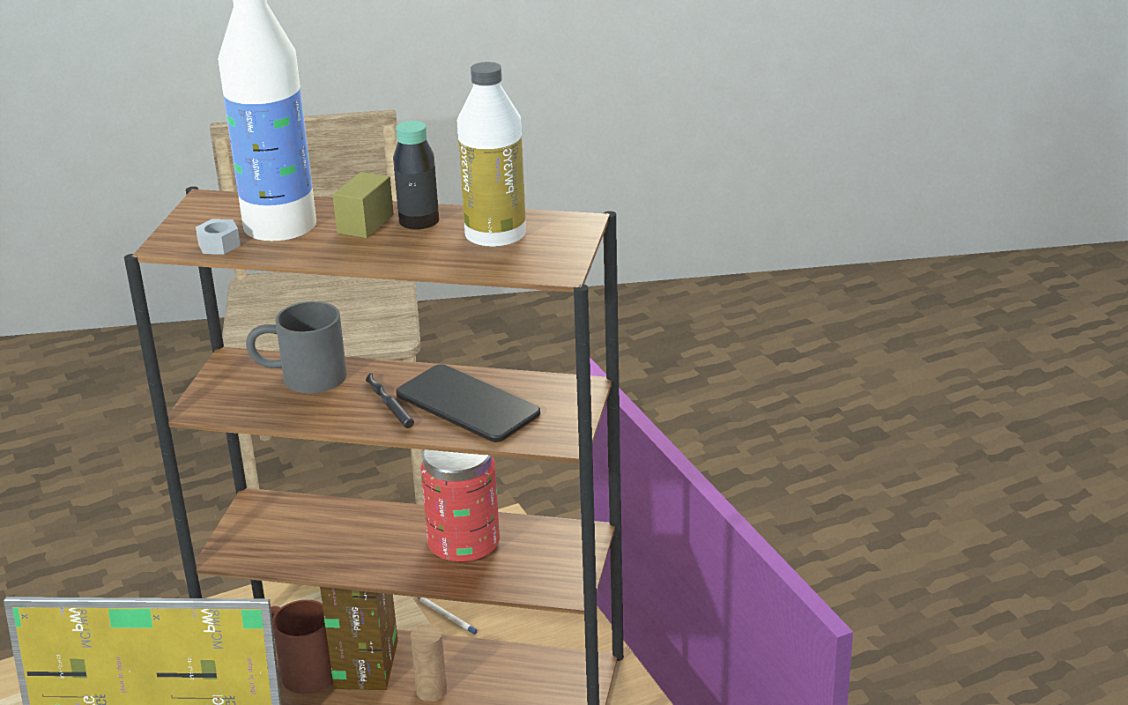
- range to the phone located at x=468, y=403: 176 cm.
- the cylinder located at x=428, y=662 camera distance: 192 cm.
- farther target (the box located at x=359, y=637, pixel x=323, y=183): Pixel x=323, y=183.
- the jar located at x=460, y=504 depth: 181 cm.
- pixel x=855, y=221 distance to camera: 475 cm.
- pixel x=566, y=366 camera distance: 438 cm.
